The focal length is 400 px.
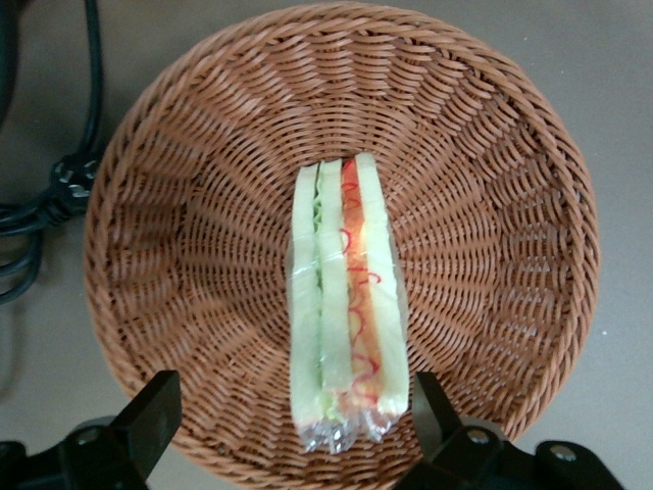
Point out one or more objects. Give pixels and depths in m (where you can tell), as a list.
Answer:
- basket (185,184): 0.256 m
- black cable (41,195)
- sandwich (347,307): 0.179 m

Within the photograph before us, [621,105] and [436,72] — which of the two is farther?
[621,105]

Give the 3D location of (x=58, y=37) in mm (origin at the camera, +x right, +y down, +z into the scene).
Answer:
(-177, -139, 257)

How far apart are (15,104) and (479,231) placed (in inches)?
12.56

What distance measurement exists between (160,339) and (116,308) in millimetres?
34

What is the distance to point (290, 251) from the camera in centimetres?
20.8

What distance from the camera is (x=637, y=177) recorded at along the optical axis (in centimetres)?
27.3

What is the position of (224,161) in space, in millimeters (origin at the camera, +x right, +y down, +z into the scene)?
(-68, -57, 256)

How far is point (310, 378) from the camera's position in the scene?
163mm

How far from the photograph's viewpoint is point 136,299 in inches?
9.54

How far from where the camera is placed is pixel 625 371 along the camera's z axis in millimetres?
293

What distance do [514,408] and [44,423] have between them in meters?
0.335

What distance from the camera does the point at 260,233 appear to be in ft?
0.860

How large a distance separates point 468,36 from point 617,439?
12.24 inches

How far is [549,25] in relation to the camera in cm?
25.9

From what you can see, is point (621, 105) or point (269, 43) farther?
point (621, 105)

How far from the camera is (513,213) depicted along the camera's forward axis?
0.821 ft

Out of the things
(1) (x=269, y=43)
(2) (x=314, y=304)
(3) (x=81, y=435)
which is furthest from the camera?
(1) (x=269, y=43)
